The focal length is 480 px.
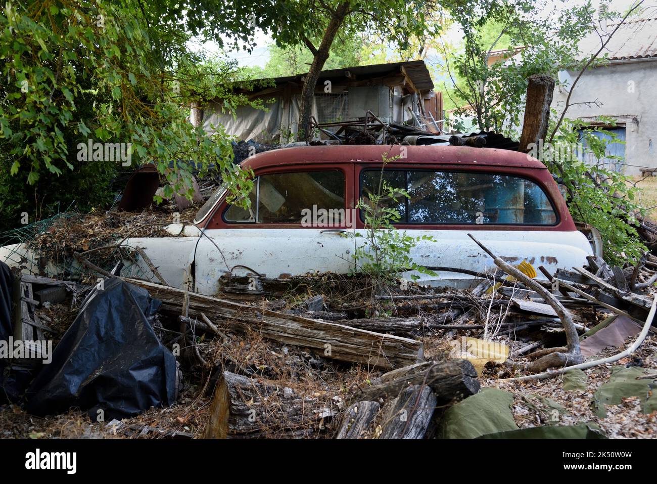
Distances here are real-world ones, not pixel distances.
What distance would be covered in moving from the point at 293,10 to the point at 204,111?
7.88 meters

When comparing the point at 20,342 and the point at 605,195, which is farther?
the point at 605,195

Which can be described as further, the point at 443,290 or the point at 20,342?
the point at 443,290

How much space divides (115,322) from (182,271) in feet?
3.77

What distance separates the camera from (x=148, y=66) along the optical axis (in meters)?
4.28

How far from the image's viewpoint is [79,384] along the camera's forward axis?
3475mm

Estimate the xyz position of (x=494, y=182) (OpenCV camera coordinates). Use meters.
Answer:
(1.73, -0.62, 5.08)

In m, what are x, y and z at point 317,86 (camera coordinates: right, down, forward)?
(-0.34, -4.78, 14.95)

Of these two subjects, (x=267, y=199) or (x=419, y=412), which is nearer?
(x=419, y=412)

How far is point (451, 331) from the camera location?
4434 millimetres

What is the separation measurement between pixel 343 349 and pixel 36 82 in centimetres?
287

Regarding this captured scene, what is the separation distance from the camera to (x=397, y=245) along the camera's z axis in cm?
455

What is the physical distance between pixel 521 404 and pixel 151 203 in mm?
5361

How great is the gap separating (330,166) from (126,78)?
207 cm

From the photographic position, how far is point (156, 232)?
505 cm

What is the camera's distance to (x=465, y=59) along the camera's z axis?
1007cm

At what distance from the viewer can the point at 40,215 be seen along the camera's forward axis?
767 cm

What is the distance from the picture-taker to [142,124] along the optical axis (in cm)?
373

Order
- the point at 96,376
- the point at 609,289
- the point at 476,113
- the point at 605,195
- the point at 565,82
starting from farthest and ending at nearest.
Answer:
the point at 476,113, the point at 565,82, the point at 605,195, the point at 609,289, the point at 96,376

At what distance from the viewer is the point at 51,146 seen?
336 cm

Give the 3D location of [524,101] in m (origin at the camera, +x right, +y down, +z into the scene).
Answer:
(3.81, -2.73, 9.43)

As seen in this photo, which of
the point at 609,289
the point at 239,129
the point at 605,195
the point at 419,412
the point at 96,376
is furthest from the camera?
the point at 239,129

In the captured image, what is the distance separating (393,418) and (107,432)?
192 centimetres
